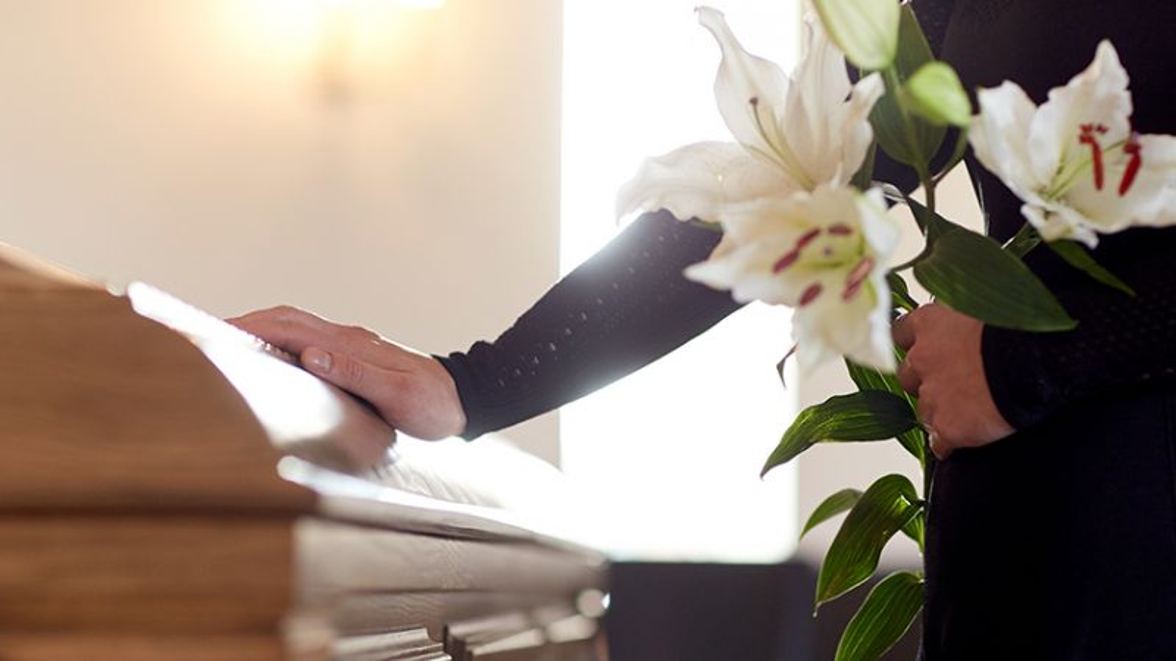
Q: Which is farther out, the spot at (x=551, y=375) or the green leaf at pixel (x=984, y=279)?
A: The spot at (x=551, y=375)
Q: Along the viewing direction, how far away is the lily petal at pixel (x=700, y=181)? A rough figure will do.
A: 5 ft
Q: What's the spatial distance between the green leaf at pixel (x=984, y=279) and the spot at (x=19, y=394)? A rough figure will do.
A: 2 ft
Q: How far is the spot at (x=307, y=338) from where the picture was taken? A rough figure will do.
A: 6 ft
